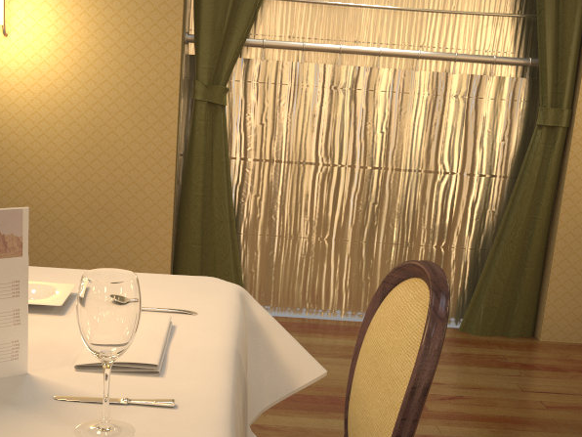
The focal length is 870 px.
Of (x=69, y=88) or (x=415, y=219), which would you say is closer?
(x=69, y=88)

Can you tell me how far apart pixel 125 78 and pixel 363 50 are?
1.13 metres

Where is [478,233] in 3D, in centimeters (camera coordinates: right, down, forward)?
(93, 8, 439)

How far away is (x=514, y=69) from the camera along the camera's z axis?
4306mm

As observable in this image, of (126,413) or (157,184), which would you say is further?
(157,184)

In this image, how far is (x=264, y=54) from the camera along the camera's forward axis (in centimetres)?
418

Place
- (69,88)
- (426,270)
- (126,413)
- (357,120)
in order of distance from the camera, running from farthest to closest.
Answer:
(357,120) → (69,88) → (426,270) → (126,413)

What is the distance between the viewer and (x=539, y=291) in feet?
14.3

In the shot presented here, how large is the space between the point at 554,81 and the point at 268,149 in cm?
137

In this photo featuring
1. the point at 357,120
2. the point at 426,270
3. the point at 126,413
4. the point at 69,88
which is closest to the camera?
the point at 126,413

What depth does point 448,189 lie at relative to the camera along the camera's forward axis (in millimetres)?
4347

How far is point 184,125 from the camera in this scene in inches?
166

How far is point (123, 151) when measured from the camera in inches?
159

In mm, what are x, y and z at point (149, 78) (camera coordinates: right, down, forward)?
(-648, -640, 3987)

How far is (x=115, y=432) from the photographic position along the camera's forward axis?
1.18 meters

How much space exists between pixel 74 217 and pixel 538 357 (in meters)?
2.28

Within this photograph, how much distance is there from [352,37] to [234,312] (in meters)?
2.66

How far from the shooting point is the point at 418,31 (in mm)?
4244

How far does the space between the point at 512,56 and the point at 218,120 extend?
4.78 feet

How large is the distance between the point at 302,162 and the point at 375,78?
20.9 inches

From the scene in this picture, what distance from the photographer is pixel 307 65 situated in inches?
165

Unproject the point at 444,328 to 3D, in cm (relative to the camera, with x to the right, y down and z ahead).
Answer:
(24, 17, 134)

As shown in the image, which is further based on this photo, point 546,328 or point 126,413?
point 546,328
